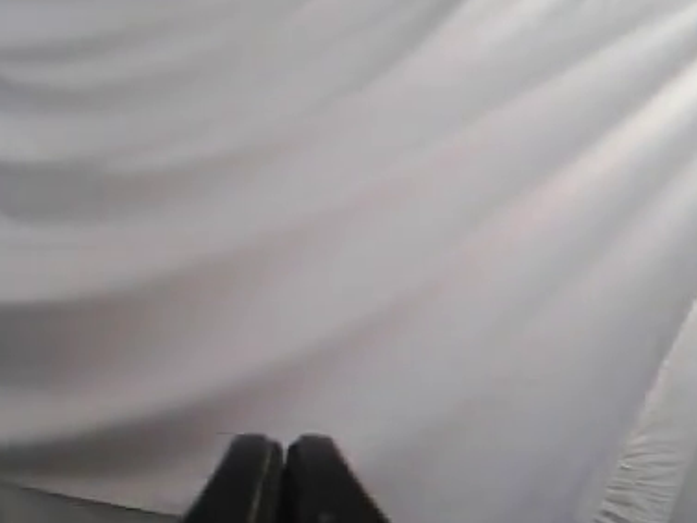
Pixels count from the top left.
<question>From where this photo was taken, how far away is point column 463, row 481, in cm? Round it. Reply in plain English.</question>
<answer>From where the picture was taken, point column 463, row 481 is about 125 cm away.</answer>
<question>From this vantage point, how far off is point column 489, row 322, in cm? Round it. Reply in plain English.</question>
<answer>In camera coordinates, point column 489, row 322 has a depth of 123 cm.</answer>
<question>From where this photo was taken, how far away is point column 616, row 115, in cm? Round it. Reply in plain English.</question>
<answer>Point column 616, row 115 is at a depth of 116 cm.</answer>
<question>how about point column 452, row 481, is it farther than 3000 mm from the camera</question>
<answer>no</answer>
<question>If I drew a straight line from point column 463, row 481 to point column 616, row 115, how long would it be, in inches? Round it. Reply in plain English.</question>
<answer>Straight-line distance, point column 463, row 481 to point column 616, row 115: 20 in.</answer>
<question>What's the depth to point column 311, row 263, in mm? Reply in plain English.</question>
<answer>Point column 311, row 263 lies at roughly 1311 mm from the camera.</answer>
